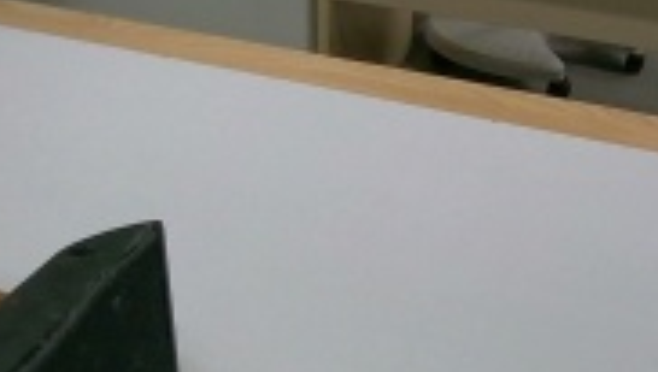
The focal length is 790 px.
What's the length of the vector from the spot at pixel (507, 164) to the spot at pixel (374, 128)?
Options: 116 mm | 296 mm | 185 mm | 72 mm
72 mm
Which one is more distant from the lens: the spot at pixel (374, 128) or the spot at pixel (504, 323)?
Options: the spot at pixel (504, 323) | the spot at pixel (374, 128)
the spot at pixel (374, 128)
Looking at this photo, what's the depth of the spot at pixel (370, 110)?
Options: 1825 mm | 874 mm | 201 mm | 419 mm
419 mm
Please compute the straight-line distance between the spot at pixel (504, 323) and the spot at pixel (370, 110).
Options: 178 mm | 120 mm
178 mm
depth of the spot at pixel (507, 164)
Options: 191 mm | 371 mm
371 mm
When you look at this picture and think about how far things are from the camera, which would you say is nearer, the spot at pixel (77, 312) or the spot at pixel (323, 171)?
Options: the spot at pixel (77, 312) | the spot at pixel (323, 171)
the spot at pixel (77, 312)
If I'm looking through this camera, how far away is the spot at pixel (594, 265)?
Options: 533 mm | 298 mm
298 mm
